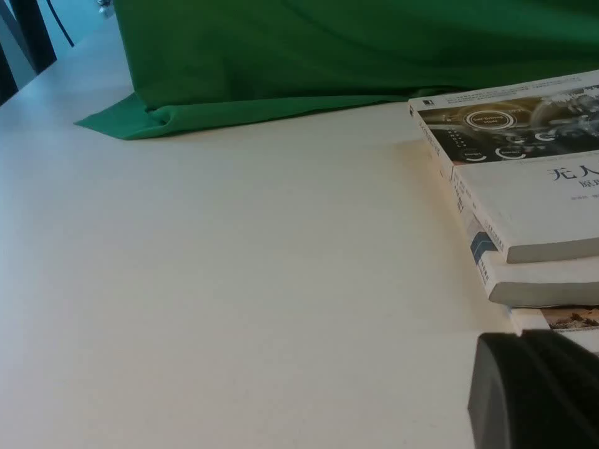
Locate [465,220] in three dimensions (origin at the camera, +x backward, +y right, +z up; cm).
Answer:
(-37.4, 11.0, 0.3)

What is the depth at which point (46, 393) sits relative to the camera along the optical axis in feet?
1.004

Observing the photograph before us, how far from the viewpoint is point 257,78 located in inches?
22.51

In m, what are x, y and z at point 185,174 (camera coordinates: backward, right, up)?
(-0.498, -0.100, 0.044)

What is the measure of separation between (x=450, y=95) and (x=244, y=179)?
0.630 ft

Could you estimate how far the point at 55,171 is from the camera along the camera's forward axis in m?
0.528

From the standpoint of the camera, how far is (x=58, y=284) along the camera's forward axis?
0.384 metres

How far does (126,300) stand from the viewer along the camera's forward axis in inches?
14.34

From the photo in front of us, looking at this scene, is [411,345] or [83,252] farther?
[83,252]

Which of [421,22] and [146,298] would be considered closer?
[146,298]

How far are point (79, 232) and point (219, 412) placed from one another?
0.716ft

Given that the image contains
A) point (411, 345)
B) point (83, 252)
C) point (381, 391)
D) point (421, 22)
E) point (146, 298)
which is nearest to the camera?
point (381, 391)

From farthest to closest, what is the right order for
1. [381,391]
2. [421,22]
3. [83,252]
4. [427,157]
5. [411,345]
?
[421,22]
[427,157]
[83,252]
[411,345]
[381,391]

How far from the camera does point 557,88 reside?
1.565 ft

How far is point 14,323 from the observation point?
1.171 ft

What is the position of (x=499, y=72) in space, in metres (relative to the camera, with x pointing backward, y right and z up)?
(-0.580, 0.205, 0.156)

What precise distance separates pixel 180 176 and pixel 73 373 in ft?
0.726

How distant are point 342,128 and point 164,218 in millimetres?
202

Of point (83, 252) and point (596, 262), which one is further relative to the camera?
point (83, 252)

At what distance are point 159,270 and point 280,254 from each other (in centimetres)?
8.4

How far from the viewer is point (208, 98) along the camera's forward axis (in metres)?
0.569

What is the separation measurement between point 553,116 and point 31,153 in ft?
1.573

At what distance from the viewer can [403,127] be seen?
537mm
